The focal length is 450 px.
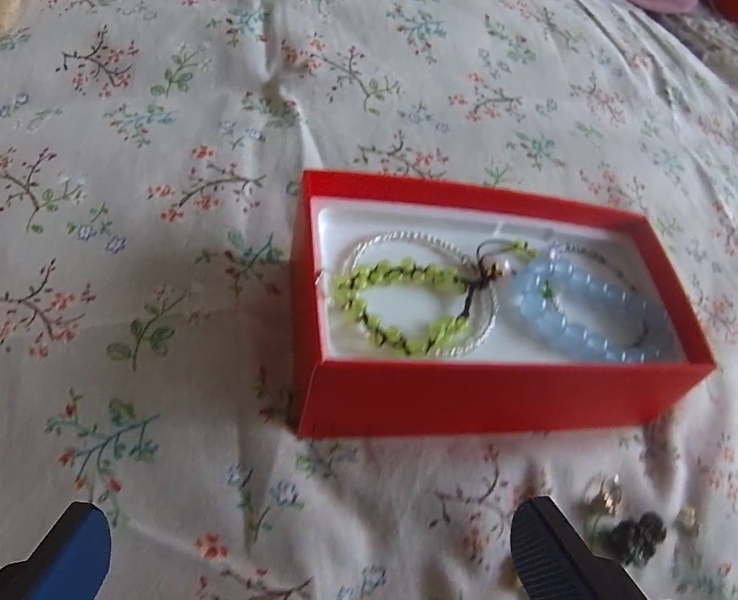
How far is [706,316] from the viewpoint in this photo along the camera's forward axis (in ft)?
0.97

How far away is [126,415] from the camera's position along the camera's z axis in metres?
0.19

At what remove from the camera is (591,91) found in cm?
39.8

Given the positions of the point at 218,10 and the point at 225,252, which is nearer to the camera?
the point at 225,252

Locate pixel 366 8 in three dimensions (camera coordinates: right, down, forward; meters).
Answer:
(0.003, -0.218, 0.357)

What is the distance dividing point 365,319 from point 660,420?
6.63 inches

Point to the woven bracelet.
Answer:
(388,293)

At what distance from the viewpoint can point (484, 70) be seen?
0.37m

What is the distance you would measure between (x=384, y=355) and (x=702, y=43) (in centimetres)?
70.8

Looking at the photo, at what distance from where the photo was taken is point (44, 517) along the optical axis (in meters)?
0.16

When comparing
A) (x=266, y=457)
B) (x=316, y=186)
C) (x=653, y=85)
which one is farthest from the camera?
(x=653, y=85)

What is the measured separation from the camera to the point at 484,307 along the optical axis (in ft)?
0.71

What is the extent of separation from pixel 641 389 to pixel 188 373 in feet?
0.62

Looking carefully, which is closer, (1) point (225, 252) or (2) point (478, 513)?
(2) point (478, 513)

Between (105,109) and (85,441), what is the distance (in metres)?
0.22

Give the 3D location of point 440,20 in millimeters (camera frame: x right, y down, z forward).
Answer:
(60, -218, 373)

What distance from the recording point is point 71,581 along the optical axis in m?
0.08

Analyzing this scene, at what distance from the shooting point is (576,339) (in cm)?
21.2

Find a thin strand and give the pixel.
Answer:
(413,239)
